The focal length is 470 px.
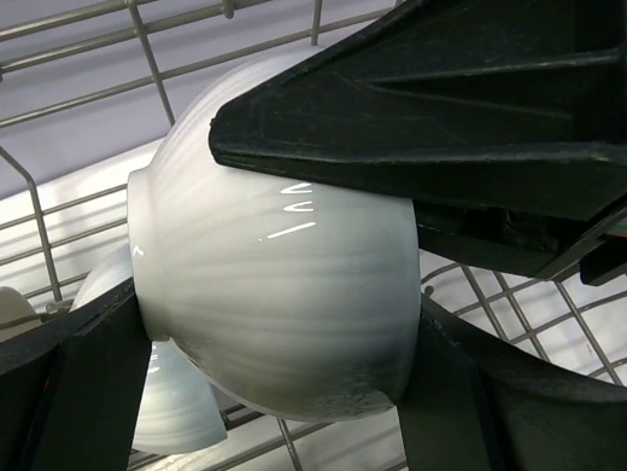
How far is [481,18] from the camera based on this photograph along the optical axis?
10.5 cm

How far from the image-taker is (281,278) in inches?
3.94

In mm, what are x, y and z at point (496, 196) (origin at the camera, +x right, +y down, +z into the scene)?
(34, -7, 89)

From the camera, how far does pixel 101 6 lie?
22.6cm

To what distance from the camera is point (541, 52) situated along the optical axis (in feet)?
0.33

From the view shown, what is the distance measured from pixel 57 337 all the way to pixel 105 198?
0.28 metres

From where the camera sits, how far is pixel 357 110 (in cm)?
9.6

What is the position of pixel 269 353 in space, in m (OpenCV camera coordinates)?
(-0.010, 0.026, 0.105)

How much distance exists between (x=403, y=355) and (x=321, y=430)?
220mm

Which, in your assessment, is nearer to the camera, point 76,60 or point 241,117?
point 241,117

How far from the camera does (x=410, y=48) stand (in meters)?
0.10

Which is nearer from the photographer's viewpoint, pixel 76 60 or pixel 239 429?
pixel 76 60

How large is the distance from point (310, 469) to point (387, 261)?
0.24 meters

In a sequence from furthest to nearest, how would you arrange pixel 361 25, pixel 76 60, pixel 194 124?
pixel 361 25
pixel 76 60
pixel 194 124

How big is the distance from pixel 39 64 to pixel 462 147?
0.26 m

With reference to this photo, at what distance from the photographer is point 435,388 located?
100 mm

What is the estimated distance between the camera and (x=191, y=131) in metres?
0.11

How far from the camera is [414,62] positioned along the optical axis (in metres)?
0.10

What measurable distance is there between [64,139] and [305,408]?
0.920ft

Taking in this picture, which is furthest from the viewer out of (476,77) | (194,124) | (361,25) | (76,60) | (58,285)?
(361,25)

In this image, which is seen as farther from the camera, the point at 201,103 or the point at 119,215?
the point at 119,215

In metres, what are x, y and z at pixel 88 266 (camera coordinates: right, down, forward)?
(-0.163, 0.022, 0.333)
